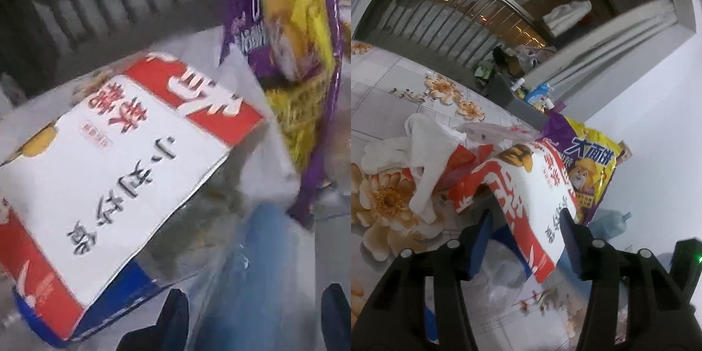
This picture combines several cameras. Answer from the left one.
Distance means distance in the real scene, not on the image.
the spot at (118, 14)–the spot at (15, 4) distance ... 726 mm
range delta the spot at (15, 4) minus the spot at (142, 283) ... 2002 mm
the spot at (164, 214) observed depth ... 190 mm
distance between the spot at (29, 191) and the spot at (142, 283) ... 91 mm
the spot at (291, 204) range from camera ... 189 mm
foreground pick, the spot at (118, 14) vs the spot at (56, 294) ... The spot at (56, 294)
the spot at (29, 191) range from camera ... 226 mm
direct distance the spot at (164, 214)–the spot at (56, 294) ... 73 mm
